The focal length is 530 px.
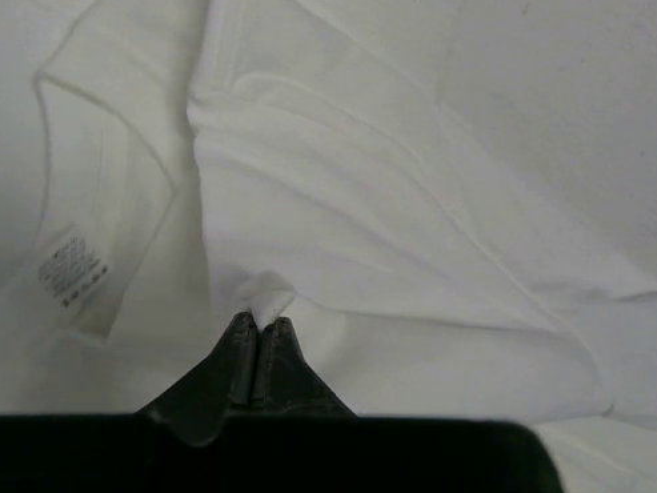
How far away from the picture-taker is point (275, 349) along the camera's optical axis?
0.365 ft

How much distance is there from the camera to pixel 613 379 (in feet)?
1.052

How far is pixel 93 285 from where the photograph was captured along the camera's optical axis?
21.0 cm

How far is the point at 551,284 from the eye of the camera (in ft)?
0.964

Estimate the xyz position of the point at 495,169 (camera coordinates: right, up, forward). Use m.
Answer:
(0.083, 0.038, 0.272)

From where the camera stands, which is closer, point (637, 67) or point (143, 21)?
point (143, 21)

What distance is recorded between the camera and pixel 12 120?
19.0cm

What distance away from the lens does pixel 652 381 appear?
0.333 metres

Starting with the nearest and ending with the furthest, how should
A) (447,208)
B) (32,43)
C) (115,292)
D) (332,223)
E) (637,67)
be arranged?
(32,43) < (115,292) < (332,223) < (447,208) < (637,67)

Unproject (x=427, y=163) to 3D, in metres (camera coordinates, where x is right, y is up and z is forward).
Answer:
(0.046, 0.039, 0.256)

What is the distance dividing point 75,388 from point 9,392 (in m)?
0.026

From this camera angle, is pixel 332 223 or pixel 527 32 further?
pixel 527 32

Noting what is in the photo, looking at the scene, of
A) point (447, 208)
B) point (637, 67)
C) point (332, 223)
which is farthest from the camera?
point (637, 67)

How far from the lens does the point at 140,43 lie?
202 millimetres

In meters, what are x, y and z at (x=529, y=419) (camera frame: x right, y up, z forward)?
(0.114, -0.098, 0.302)

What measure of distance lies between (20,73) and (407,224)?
0.571 feet

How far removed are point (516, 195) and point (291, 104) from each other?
0.421 ft

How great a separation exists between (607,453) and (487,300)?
0.154 meters

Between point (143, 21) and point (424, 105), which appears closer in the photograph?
point (143, 21)

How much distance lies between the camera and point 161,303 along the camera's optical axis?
0.722 ft

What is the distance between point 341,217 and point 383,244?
0.025 m

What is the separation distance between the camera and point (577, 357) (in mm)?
307
